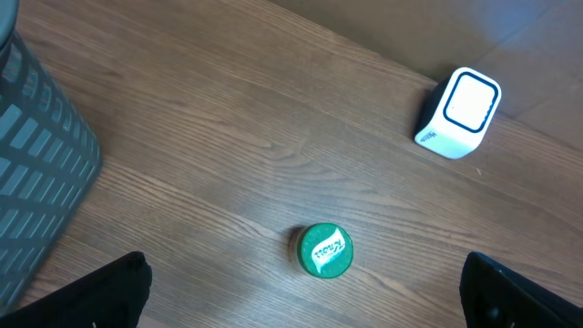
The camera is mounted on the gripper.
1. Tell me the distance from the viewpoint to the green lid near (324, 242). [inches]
13.9 inches
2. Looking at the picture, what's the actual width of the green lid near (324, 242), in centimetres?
6.8 centimetres
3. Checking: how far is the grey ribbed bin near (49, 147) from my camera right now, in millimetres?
263 millimetres
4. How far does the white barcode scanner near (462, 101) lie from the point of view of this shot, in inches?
18.3 inches
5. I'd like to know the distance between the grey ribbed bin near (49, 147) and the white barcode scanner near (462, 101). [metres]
0.533 metres
